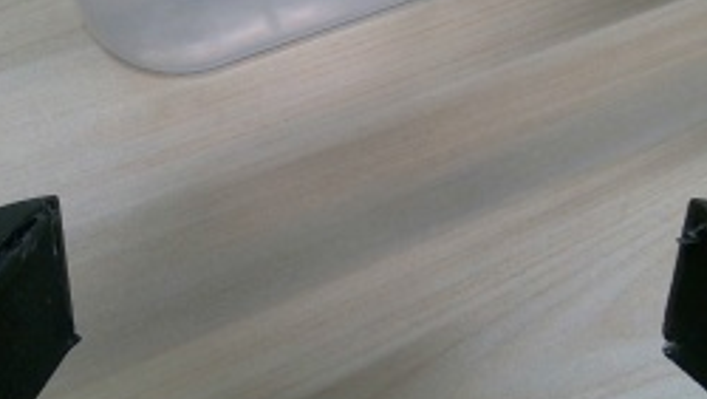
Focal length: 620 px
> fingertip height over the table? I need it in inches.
1.5
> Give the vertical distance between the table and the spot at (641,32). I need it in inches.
0.0
